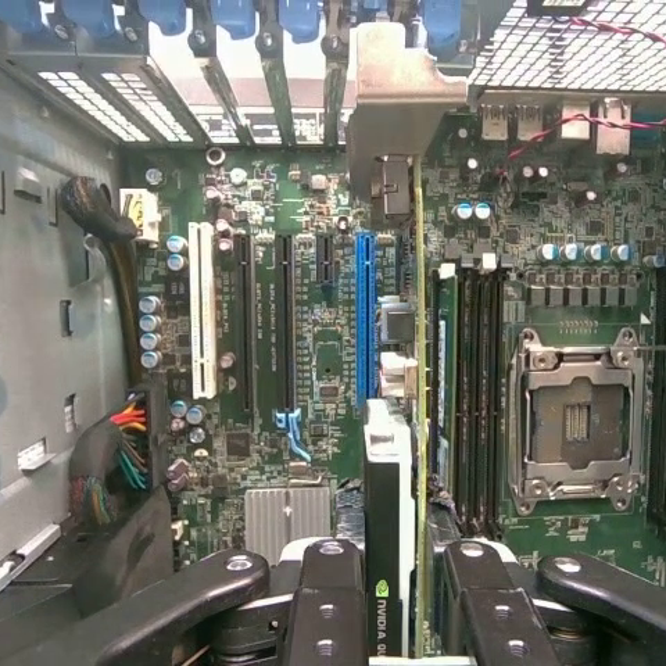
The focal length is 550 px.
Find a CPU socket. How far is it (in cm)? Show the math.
Location: (575, 396)
Edges: (575, 346), (577, 499)
Size in pixels = √((577 - 575)² + (499 - 346)²) = 153 px
Actual size ≈ 8.4 cm
Distance = focal length × actual size / size in pixels = 550 × 8.4 / 153 = 30.2 cm
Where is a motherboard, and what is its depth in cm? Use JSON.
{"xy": [568, 253], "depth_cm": 28.6}
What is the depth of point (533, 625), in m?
0.080
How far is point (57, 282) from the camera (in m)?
0.211
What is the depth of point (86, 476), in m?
0.213
